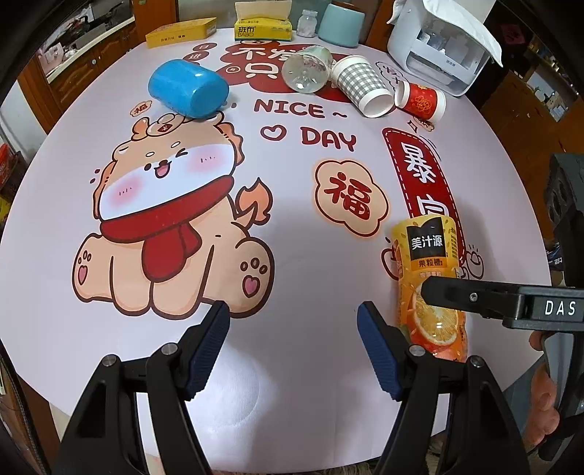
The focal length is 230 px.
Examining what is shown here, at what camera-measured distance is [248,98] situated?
250 millimetres

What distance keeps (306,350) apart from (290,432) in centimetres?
7.3

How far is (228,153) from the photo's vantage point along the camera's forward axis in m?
0.212

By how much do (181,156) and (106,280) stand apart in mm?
145

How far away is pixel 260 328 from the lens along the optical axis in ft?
0.526

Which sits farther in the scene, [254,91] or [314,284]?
[254,91]

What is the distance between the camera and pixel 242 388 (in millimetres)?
142

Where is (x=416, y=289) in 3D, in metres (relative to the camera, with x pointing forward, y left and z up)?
(0.142, -0.091, -0.030)

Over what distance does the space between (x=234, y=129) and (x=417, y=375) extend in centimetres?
26.6

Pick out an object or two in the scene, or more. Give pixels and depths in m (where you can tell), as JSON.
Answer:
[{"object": "clear cup", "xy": [306, 69]}, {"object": "small jar", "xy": [308, 22]}, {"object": "round table", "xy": [292, 238], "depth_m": 0.189}, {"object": "blue cup", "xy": [188, 89], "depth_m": 0.180}, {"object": "checked paper cup", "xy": [362, 85], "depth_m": 0.230}, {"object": "white appliance", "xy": [442, 48]}]

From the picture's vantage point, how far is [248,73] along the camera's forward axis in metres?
0.278

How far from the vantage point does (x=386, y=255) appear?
0.197 meters

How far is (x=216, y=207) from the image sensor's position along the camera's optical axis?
0.620ft

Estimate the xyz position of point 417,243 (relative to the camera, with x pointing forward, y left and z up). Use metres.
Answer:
(0.151, -0.096, 0.004)

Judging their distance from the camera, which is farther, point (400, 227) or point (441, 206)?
point (441, 206)

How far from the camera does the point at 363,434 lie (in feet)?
0.447

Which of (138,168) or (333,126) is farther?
(333,126)
